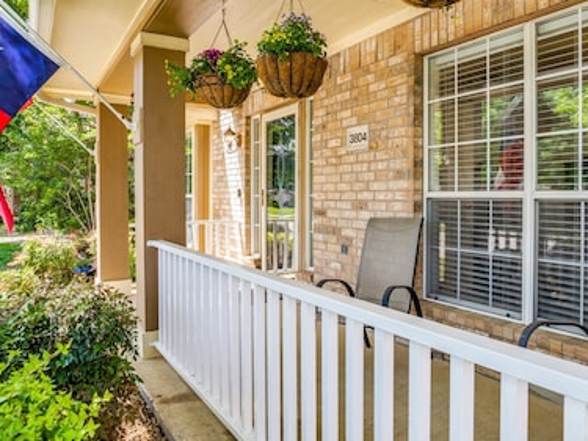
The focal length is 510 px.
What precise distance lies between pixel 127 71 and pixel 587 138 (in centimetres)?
430

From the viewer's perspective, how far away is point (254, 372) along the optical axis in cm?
221

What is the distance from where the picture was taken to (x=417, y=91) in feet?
11.6

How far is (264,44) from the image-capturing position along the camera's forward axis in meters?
2.92

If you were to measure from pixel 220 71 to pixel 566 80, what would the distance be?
212cm

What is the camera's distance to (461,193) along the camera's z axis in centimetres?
330

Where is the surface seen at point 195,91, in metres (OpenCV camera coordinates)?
(-0.67, -0.89, 3.61)

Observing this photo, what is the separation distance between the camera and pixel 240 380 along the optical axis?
2.40m

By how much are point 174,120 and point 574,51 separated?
275cm

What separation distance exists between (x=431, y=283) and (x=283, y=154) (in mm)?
2688

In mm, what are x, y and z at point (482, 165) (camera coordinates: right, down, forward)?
(1211, -353, 3146)

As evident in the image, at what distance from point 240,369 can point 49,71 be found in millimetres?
2257

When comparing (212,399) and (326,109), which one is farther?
(326,109)

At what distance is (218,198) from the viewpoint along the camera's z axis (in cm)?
733

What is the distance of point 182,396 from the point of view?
124 inches

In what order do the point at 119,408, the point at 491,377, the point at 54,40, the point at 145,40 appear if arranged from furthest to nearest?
the point at 54,40 > the point at 145,40 > the point at 491,377 > the point at 119,408

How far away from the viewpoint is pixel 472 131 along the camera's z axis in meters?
3.21

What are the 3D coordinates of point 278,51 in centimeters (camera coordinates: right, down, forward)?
(-8, -95, 287)

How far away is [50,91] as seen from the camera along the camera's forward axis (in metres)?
6.73

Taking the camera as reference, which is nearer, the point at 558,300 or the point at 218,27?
the point at 558,300

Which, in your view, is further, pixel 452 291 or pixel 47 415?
pixel 452 291

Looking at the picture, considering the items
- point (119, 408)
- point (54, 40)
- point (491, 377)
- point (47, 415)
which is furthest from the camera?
point (54, 40)

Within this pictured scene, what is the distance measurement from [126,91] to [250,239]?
2.30m
